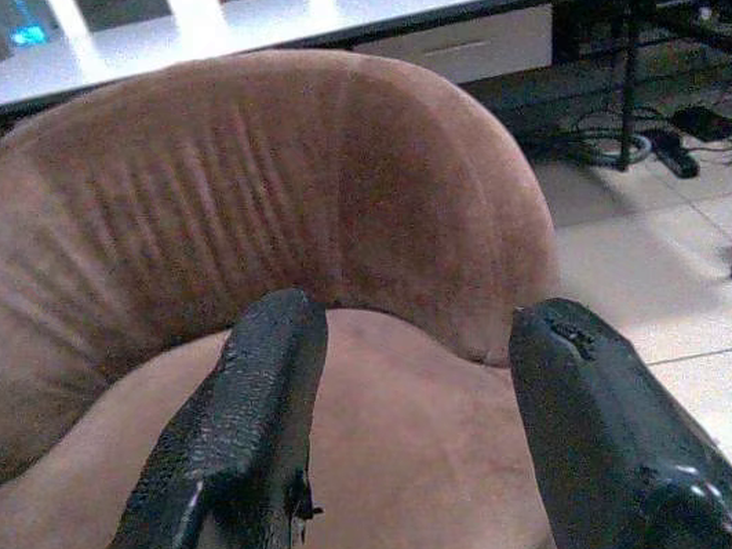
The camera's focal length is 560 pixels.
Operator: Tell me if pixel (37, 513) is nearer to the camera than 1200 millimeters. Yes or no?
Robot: yes
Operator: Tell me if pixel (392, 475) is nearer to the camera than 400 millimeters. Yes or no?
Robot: no
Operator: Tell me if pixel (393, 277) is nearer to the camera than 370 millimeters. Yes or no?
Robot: no
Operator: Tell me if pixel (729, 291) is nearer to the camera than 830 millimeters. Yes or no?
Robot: no
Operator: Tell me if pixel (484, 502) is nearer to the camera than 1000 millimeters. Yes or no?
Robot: yes
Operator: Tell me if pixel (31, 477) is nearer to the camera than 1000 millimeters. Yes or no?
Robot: yes
